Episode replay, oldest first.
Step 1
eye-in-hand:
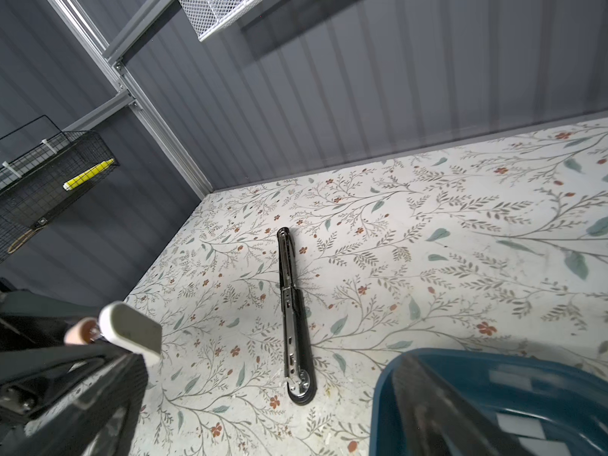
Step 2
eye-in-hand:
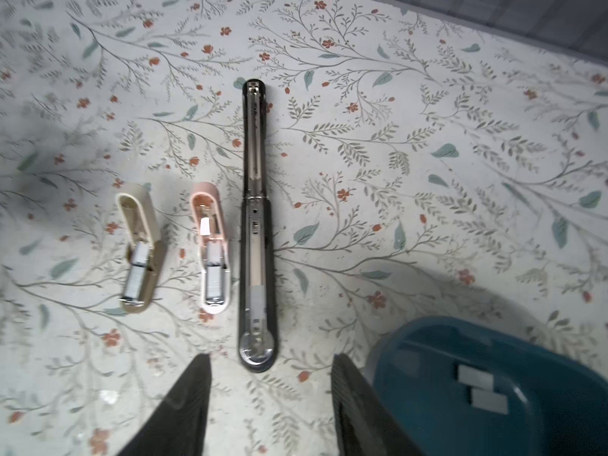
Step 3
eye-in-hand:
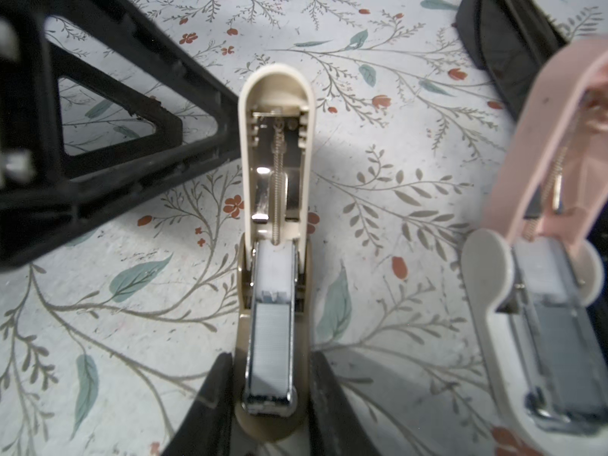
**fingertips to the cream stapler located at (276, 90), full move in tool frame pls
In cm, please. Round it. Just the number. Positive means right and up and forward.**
0, 9, 2

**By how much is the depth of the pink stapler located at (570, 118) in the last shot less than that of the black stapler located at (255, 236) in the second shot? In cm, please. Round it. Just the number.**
17

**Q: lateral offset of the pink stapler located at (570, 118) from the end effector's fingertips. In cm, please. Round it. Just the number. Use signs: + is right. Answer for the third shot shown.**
8

